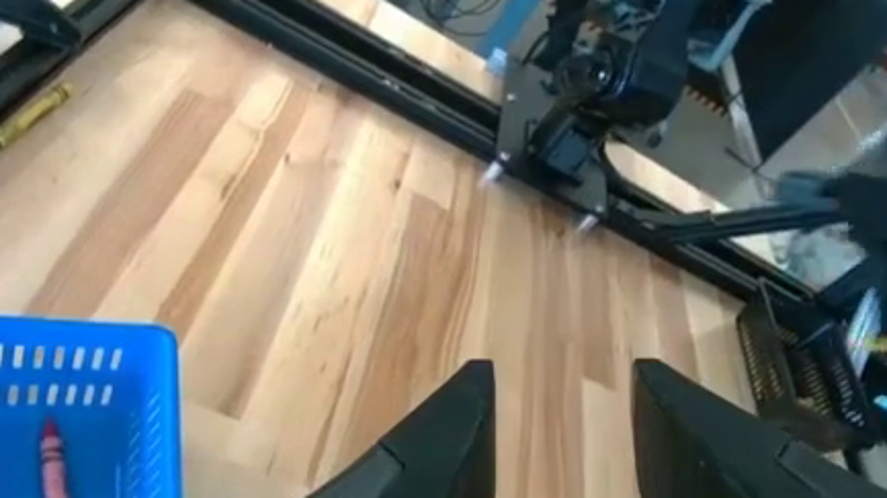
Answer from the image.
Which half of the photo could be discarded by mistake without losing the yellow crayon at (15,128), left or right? right
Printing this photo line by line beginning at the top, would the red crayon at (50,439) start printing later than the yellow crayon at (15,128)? yes
